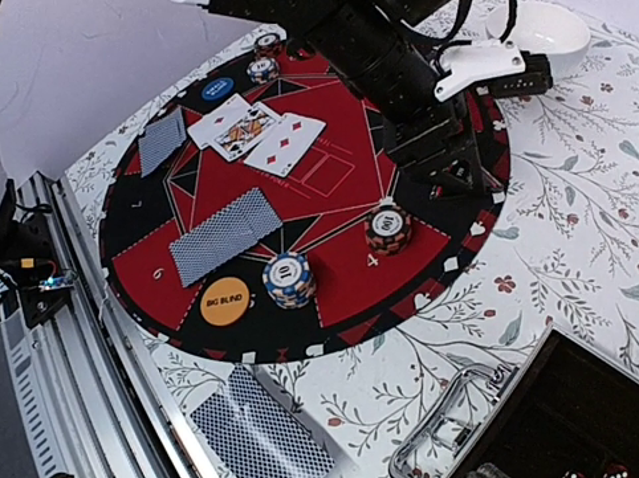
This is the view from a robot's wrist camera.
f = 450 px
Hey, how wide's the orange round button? 5.0 cm
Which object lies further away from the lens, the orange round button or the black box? the orange round button
